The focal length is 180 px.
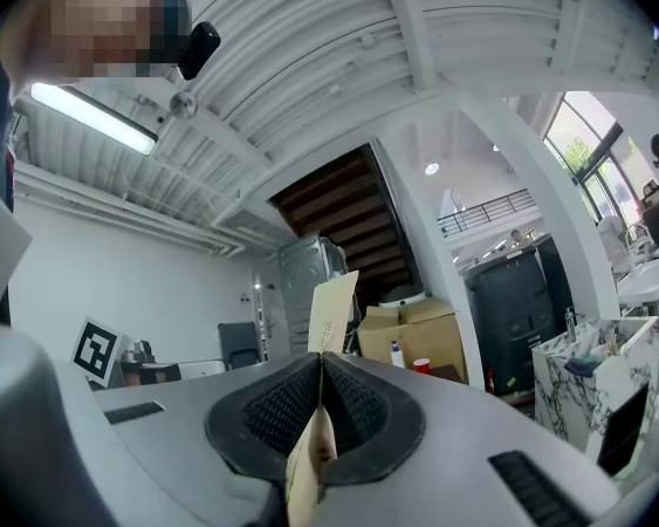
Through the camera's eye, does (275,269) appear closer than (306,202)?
No

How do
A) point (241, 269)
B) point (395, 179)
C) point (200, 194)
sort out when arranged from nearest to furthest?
point (395, 179), point (200, 194), point (241, 269)

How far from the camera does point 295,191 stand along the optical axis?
2.011 meters

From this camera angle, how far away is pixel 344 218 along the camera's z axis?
2180 mm

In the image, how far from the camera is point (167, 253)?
189.7 centimetres

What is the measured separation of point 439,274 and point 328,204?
1.475 meters

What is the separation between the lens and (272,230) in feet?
8.994

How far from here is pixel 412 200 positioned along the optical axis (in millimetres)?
1193

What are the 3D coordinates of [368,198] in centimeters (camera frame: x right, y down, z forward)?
(47.7, -80.3, 207.7)

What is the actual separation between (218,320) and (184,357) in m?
0.706

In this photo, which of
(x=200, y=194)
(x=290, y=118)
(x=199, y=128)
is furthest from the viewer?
(x=200, y=194)

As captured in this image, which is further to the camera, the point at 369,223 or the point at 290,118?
the point at 369,223

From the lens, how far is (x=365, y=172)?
1877 mm

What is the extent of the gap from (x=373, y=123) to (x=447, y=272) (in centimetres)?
135.6

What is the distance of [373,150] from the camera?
1.847 metres

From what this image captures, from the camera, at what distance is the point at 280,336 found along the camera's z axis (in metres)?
3.055

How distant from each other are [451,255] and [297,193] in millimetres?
1714

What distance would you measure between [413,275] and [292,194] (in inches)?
83.49

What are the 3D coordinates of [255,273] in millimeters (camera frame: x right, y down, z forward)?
(-1387, 189, 3177)

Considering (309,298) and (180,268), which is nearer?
(309,298)

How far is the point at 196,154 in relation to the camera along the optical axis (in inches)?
52.12

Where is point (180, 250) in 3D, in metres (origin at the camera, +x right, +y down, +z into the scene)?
(-2.113, -0.188, 2.074)

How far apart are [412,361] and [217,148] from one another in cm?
229.6
